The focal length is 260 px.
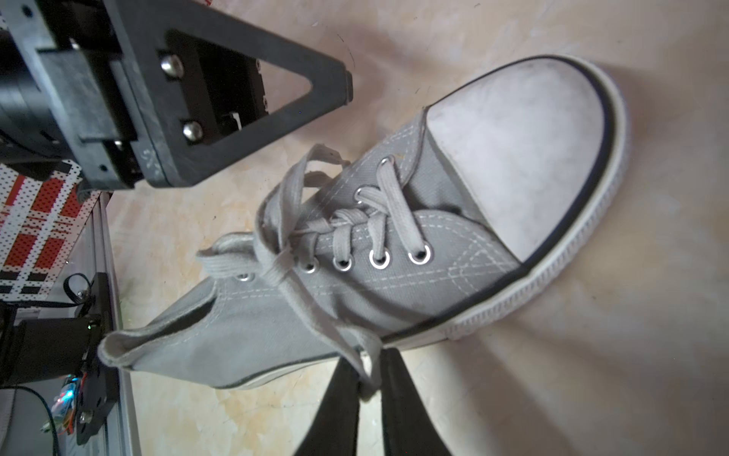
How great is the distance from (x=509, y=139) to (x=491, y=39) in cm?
9.2

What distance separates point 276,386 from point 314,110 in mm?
159

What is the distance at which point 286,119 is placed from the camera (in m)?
0.119

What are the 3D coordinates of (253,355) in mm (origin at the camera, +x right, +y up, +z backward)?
(-55, -60, -125)

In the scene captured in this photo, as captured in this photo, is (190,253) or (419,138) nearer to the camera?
(419,138)

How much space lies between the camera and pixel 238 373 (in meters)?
0.133

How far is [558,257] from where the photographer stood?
8.3 cm

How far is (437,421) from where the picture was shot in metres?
0.115

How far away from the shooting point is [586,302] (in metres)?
0.098

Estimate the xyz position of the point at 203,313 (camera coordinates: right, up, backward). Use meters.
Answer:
(-0.083, -0.042, -0.130)

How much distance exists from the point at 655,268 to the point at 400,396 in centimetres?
10.0

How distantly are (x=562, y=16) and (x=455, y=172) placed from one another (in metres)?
0.107

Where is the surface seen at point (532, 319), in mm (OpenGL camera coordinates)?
(69, -37, -106)

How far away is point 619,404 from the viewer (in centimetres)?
8.8

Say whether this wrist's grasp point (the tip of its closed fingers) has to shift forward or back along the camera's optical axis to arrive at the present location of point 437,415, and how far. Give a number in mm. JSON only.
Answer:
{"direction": "forward", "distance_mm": 20}

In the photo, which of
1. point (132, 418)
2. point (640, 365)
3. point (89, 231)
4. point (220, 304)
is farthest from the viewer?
point (89, 231)

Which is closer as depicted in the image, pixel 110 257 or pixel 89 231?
pixel 110 257

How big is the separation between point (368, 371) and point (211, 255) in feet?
0.260

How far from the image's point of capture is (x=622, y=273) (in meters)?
0.095

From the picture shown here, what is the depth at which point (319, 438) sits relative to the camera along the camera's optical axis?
60 millimetres

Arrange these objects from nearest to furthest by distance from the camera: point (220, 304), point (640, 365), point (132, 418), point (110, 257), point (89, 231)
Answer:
point (640, 365) < point (220, 304) < point (132, 418) < point (110, 257) < point (89, 231)

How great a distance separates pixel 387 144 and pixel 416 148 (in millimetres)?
14

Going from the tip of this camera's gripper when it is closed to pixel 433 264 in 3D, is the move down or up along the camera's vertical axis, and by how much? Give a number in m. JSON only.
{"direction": "up", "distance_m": 0.037}

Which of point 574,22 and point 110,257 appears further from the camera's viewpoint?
point 110,257

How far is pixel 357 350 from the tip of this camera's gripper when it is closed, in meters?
0.007

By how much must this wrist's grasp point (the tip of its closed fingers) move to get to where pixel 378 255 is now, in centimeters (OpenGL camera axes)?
(0.4, 3.9, -0.5)

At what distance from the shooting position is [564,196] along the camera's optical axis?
0.081 metres
